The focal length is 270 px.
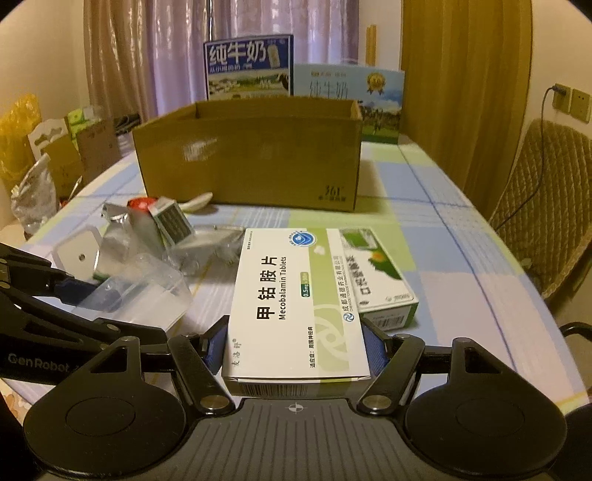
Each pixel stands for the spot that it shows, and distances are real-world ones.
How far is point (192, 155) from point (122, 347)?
1.119 feet

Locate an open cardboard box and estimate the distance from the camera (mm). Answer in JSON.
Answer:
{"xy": [252, 159], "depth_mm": 348}

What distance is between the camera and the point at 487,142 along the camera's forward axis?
726 mm

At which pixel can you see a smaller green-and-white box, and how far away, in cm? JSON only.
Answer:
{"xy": [381, 274], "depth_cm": 22.9}

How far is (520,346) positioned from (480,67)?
2.831 ft

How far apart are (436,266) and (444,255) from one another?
0.091ft

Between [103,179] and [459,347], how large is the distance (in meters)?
0.707

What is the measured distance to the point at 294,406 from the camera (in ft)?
0.188

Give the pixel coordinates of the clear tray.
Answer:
(141,292)

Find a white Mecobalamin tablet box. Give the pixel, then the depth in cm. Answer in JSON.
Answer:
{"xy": [296, 307], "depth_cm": 13.5}

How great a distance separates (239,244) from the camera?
25.9 centimetres

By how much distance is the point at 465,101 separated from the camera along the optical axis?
653 mm

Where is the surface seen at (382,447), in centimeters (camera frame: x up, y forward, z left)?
(-3.8, 4.3, -1.7)

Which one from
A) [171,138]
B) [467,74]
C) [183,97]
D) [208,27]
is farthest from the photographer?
[183,97]

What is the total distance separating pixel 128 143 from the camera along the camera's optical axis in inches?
53.16

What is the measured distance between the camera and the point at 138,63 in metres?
1.225

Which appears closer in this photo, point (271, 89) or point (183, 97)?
point (271, 89)

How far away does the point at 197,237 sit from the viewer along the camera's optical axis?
0.850 ft

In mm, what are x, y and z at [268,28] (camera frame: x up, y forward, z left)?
(1288, 1178, 146)

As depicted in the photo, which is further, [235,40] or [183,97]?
[183,97]

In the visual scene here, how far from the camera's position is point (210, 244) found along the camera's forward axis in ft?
0.814
